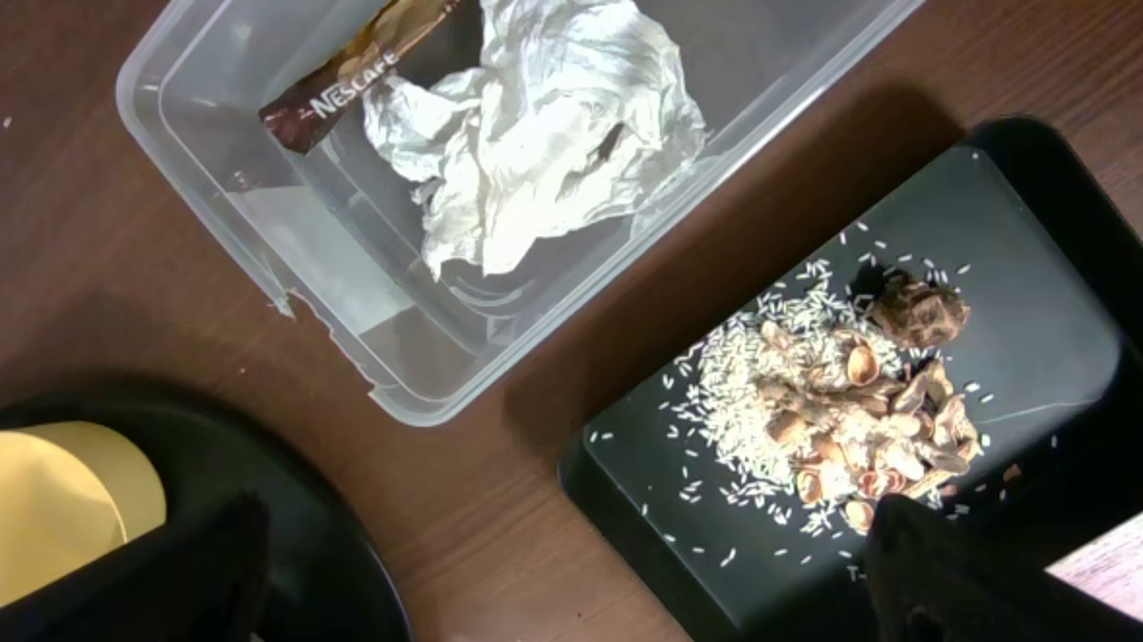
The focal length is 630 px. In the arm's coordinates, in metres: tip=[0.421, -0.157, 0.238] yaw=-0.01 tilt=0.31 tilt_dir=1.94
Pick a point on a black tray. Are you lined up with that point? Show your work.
Black tray: pixel (1072, 342)
Spot straight below the gripper: (622, 296)
Error right in the image ≈ 0.223 m
Error up in the image ≈ -0.017 m
Image right, in the arm's axes = (cos(yaw), sin(yaw)) = (cos(-0.01), sin(-0.01)) = (1.000, -0.010)
Image up, in the arm's axes = (-sin(yaw), cos(yaw)) = (0.010, 1.000)
Move = error right × image right + error up × image up = 0.223 × (1.000, -0.010) + (-0.017) × (0.010, 1.000) = (0.223, -0.019) m
New position = tip + move = (0.421, -0.157) + (0.223, -0.019) = (0.644, -0.176) m
Distance to move = √(0.223² + (-0.019)²) = 0.224 m
Lined up (within 0.02 m)? 0.224 ≥ 0.02, so no
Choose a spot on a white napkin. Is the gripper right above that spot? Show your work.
White napkin: pixel (495, 136)
Spot straight below the gripper: (622, 296)
Error right in the image ≈ -0.058 m
Error up in the image ≈ 0.078 m
Image right, in the arm's axes = (cos(yaw), sin(yaw)) = (cos(-0.01), sin(-0.01)) = (1.000, -0.010)
Image up, in the arm's axes = (-sin(yaw), cos(yaw)) = (0.010, 1.000)
Move = error right × image right + error up × image up = -0.058 × (1.000, -0.010) + 0.078 × (0.010, 1.000) = (-0.057, 0.079) m
New position = tip + move = (0.421, -0.157) + (-0.057, 0.079) = (0.364, -0.078) m
Distance to move = √((-0.057)² + 0.079²) = 0.097 m
Lined up (within 0.02 m)? 0.097 ≥ 0.02, so no
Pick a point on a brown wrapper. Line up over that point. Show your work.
Brown wrapper: pixel (301, 117)
Spot straight below the gripper: (622, 296)
Error right in the image ≈ -0.152 m
Error up in the image ≈ 0.088 m
Image right, in the arm's axes = (cos(yaw), sin(yaw)) = (cos(-0.01), sin(-0.01)) = (1.000, -0.010)
Image up, in the arm's axes = (-sin(yaw), cos(yaw)) = (0.010, 1.000)
Move = error right × image right + error up × image up = -0.152 × (1.000, -0.010) + 0.088 × (0.010, 1.000) = (-0.151, 0.090) m
New position = tip + move = (0.421, -0.157) + (-0.151, 0.090) = (0.270, -0.067) m
Distance to move = √((-0.151)² + 0.090²) = 0.176 m
Lined up already (within 0.02 m)? 0.176 ≥ 0.02, so no
